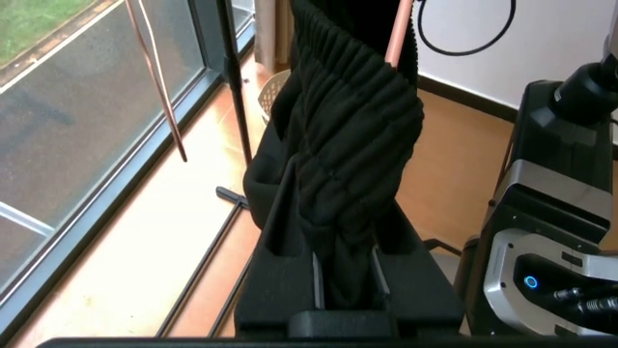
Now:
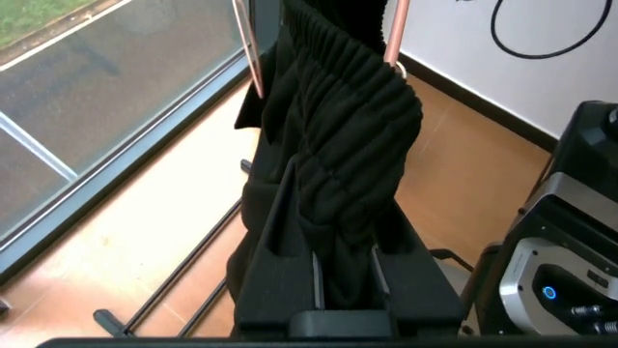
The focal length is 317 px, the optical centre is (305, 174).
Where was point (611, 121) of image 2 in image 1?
[557, 100]
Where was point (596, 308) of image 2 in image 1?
[575, 291]
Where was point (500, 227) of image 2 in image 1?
[480, 204]
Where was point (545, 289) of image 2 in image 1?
[526, 279]
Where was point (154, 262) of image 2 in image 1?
[144, 311]
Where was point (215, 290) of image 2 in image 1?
[215, 324]
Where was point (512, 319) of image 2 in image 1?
[499, 317]
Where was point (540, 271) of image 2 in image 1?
[518, 262]
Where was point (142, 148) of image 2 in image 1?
[110, 195]
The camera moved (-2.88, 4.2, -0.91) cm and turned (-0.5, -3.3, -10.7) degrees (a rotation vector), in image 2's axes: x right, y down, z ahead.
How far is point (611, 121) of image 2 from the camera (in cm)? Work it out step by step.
In image 1: (557, 100)
Lens distortion: small
With the camera's turn undone = (557, 100) rotated by (0.5, 3.3, 10.7) degrees = (599, 146)
Parallax in y = 146 - 121 = 25 px
Pixels from centre = 146 - 174 = -28 px
Depth = (focal length · move down - pixels from centre · move ahead) / parallax = (317 · 4.2 - (-28) · (-0.91)) / 25 = (1331.4 - 25.48) / 25 = 1305.92 / 25 = 52.2 cm
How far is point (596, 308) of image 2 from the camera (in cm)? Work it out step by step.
In image 1: (575, 291)
Lens distortion: small
With the camera's turn undone = (575, 291) rotated by (0.5, 3.3, 10.7) degrees = (579, 346)
Parallax in y = 346 - 308 = 38 px
Pixels from centre = 346 - 174 = 172 px
Depth = (focal length · move down - pixels from centre · move ahead) / parallax = (317 · 4.2 - 172 · (-0.91)) / 38 = (1331.4 - (-156.52)) / 38 = 1487.92 / 38 = 39.2 cm
